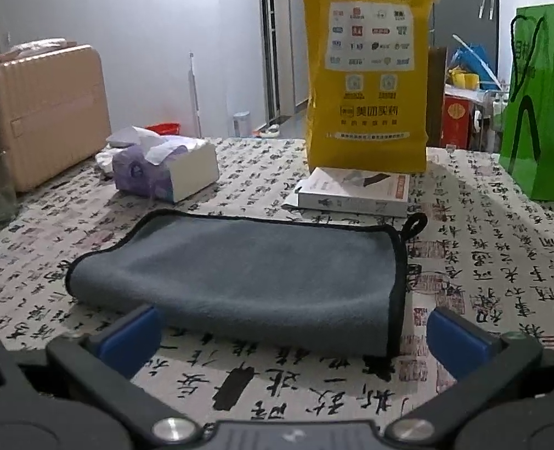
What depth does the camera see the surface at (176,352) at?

11.4 inches

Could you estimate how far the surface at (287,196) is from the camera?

20.9 inches

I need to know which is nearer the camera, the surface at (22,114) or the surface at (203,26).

the surface at (22,114)

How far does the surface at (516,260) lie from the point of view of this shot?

14.0 inches

